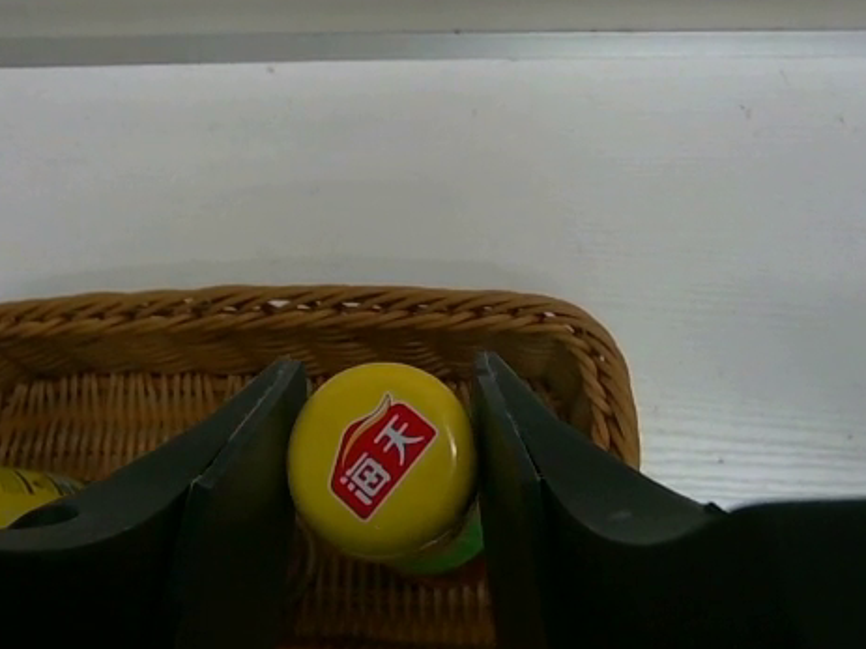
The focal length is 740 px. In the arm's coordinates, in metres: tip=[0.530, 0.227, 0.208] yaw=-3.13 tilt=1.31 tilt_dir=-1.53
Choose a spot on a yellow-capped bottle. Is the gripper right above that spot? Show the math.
Yellow-capped bottle: pixel (382, 449)
Spot straight below the gripper: (458, 502)
Offset right in the picture ≈ 0.005 m (as if seen from straight overhead; perspective puts the point's pixel left of the landing spot)
Offset up in the picture ≈ -0.022 m (as if seen from straight overhead; perspective puts the point's pixel above the landing spot)
Picture right, in the arm's axes = (cos(yaw), sin(yaw)) = (cos(-3.13), sin(-3.13)) = (-1.000, -0.012)
Picture up, in the arm's axes = (-sin(yaw), cos(yaw)) = (0.012, -1.000)
Move = offset right × picture right + offset up × picture up = 0.005 × (-1.000, -0.012) + (-0.022) × (0.012, -1.000) = (-0.005, 0.022) m
New position = tip + move = (0.530, 0.227) + (-0.005, 0.022) = (0.525, 0.249) m
Length of the move = √((-0.005)² + 0.022²) = 0.023 m
Lined up (within 0.02 m)? 0.023 ≥ 0.02, so no
